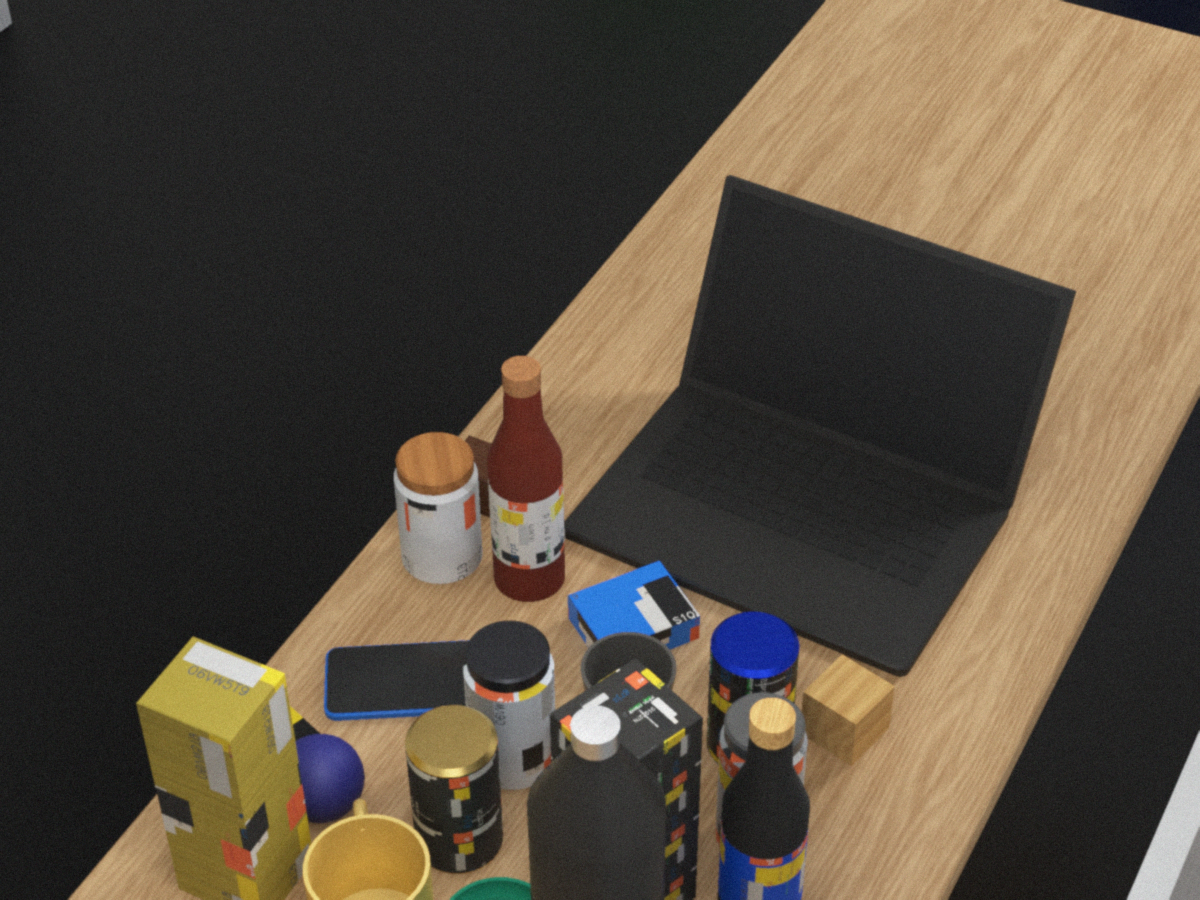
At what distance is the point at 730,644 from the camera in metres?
1.650

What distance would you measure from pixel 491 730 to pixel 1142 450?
0.707 metres

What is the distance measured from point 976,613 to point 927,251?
308 mm

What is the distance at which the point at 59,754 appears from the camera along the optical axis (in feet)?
8.822

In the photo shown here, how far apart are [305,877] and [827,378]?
68.1 cm

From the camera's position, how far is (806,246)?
1934 millimetres

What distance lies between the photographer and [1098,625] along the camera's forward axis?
283.1 centimetres

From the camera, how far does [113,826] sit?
2610 mm

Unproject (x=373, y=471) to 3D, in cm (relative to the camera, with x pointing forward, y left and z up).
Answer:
(304.4, 30.9, -2.9)

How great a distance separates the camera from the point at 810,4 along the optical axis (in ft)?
12.777

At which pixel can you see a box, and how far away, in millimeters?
[635,608], 1803 millimeters

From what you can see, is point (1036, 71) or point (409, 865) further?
point (1036, 71)

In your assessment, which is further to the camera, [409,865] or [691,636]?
[691,636]

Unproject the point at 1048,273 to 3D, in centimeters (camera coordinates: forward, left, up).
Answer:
(215.9, -43.4, 17.1)

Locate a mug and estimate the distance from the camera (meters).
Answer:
(368,860), 1.611 meters

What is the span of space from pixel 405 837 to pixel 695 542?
0.420 m

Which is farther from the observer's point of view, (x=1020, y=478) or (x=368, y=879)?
(x=1020, y=478)

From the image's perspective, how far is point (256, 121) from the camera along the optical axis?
11.966 ft

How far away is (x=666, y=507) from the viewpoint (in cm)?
191.1
